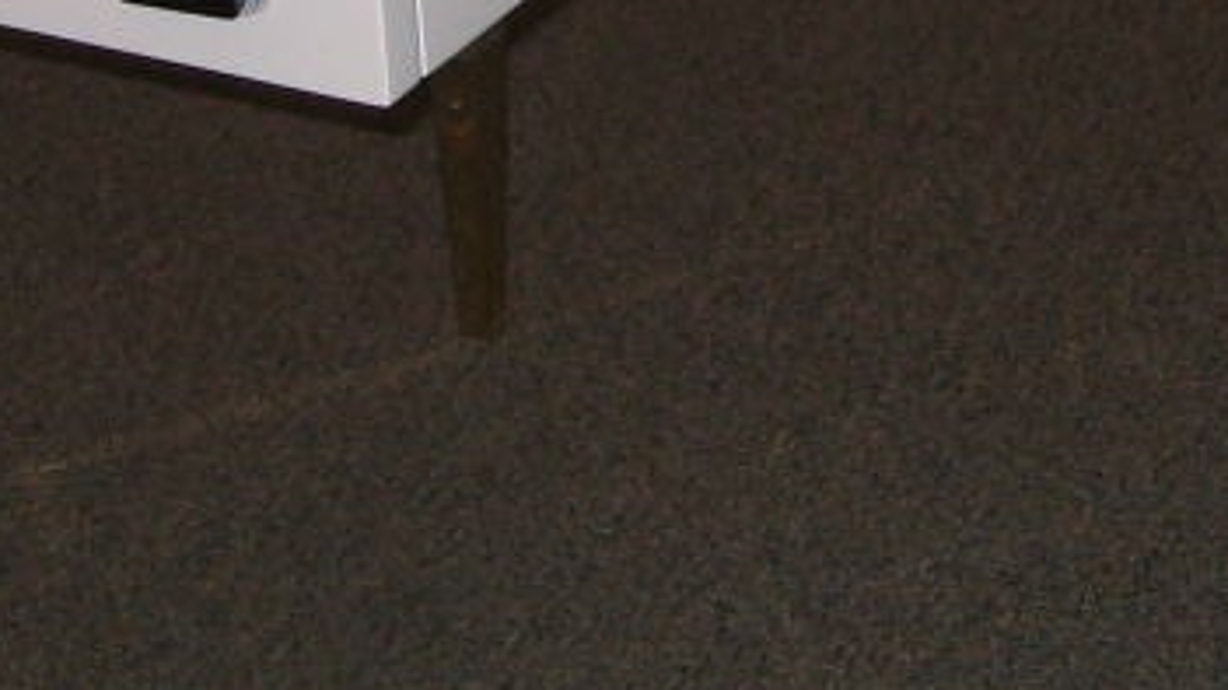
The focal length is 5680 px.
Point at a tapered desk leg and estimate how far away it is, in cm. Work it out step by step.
Position in the image: (477, 180)
Edges: (474, 43), (481, 341)
Apparent size = √((481 − 474)² + (341 − 43)²) = 298 px
Physical size ≈ 15.0 cm
Distance from the camera = focal length × physical size ÷ apparent size = 5680 × 15.0 ÷ 298 = 285.9 cm
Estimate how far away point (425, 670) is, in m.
2.642
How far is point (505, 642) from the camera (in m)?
2.658
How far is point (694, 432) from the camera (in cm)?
282.4
